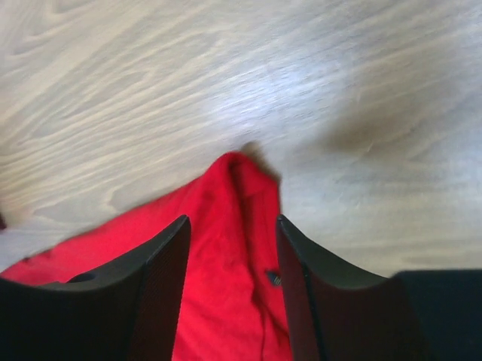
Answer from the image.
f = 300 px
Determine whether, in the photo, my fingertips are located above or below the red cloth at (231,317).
Above.
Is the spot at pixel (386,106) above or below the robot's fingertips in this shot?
Above.
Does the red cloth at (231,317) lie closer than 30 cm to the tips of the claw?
Yes.
